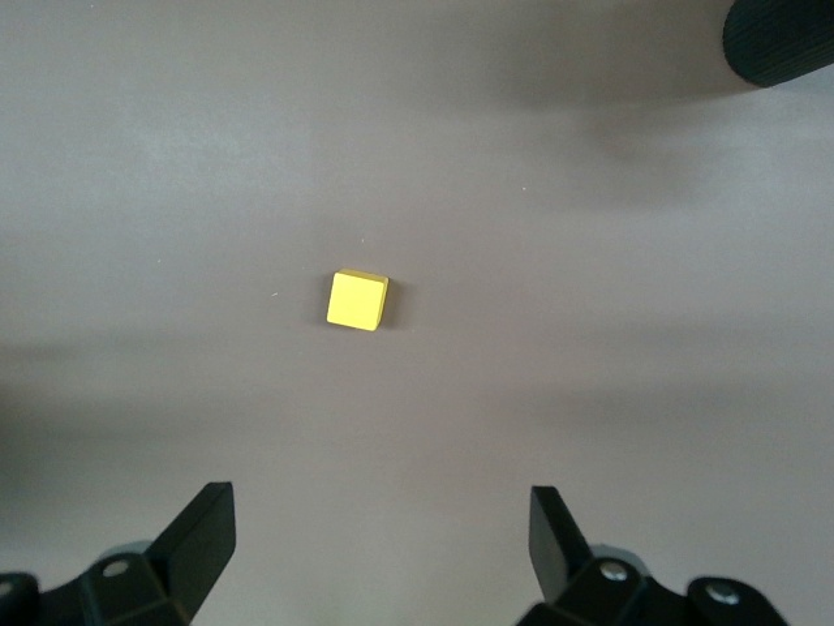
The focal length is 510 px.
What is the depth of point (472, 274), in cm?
52.8
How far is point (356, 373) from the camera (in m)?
0.552
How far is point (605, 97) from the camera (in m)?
0.491
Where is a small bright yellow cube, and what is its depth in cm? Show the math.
Location: (357, 296)
Endpoints: (351, 327), (362, 273)
Size in pixels = √((362 - 351)² + (327 - 273)²) = 55 px
Physical size ≈ 5.4 cm
Distance = focal length · physical size / size in pixels = 510 · 5.4 / 55 = 50.1 cm
